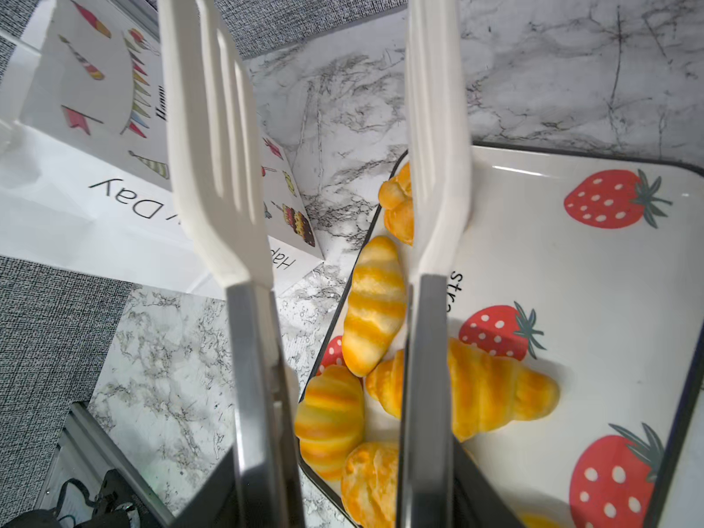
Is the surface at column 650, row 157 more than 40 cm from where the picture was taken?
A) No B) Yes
A
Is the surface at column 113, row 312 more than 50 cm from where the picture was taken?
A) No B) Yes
B
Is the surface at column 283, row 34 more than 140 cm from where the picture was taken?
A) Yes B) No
B
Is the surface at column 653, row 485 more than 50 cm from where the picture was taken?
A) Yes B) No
B
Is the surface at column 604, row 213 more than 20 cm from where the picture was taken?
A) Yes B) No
A
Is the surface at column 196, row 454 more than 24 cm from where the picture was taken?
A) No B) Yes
B
